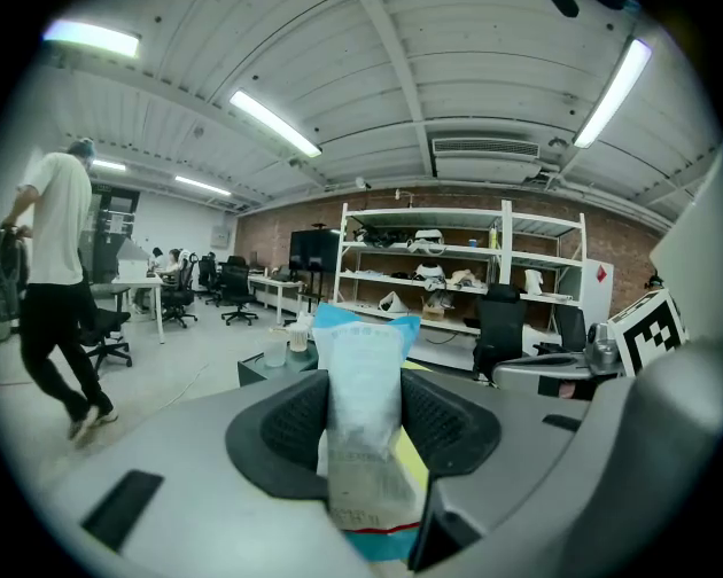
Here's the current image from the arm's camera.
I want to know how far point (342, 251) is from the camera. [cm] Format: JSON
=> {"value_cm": 244.7}
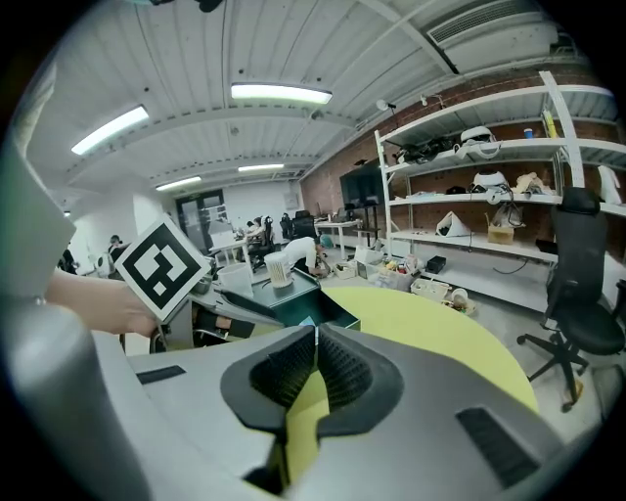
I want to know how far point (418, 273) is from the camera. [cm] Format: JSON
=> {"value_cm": 149.0}
